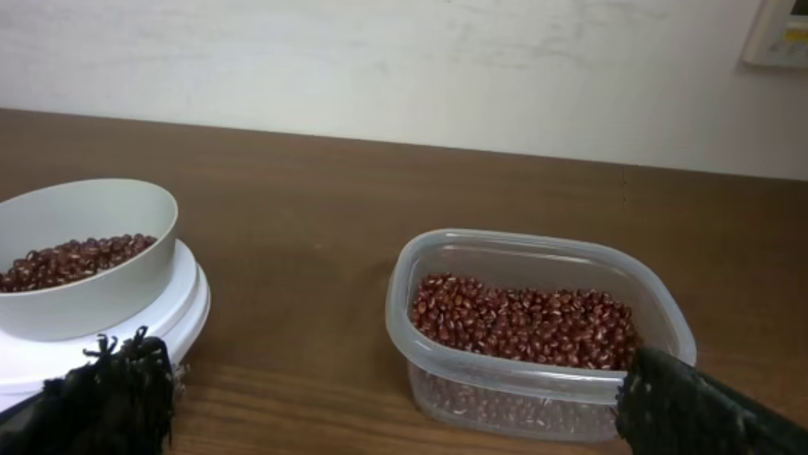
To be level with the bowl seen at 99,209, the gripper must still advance 22.1 cm.
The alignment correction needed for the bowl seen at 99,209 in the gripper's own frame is 21.5 cm to the left and 7.5 cm down.
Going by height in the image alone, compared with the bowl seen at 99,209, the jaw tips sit lower.
